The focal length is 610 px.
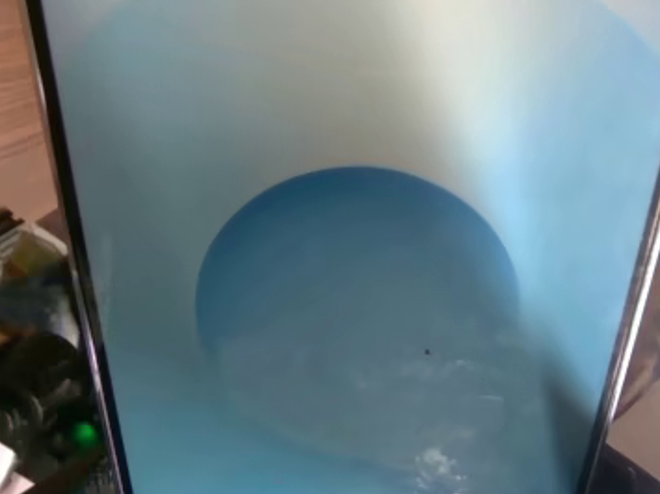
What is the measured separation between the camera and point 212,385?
0.269ft

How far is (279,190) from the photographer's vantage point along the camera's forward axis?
0.071 meters

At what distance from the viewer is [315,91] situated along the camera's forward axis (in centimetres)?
6.6

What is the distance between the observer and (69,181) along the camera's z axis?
0.071 m

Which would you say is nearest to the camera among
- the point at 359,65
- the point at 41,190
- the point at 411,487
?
the point at 359,65

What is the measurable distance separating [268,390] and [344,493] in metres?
0.022

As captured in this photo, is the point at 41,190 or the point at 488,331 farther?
the point at 41,190

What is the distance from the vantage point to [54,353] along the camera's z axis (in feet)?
1.627

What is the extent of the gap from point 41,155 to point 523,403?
23.22 inches

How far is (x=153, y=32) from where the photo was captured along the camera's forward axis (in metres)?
0.064

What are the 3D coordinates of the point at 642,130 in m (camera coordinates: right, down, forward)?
(0.035, -0.013, 0.066)

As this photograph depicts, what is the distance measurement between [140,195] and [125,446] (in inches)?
1.50

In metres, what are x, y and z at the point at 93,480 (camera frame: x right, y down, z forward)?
(-0.032, 0.032, 0.082)

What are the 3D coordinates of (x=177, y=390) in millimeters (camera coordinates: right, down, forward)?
(-21, 20, 82)

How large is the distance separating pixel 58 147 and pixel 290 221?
0.028 meters

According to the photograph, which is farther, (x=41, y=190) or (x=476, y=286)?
(x=41, y=190)

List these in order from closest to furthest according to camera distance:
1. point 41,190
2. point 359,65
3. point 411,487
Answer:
point 359,65, point 411,487, point 41,190

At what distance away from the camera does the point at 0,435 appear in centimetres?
45.3

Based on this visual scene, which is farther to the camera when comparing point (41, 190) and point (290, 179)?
point (41, 190)

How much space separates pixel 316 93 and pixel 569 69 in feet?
0.090

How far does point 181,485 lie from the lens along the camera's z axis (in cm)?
8.9

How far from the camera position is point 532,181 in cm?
6.9

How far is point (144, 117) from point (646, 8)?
55 mm
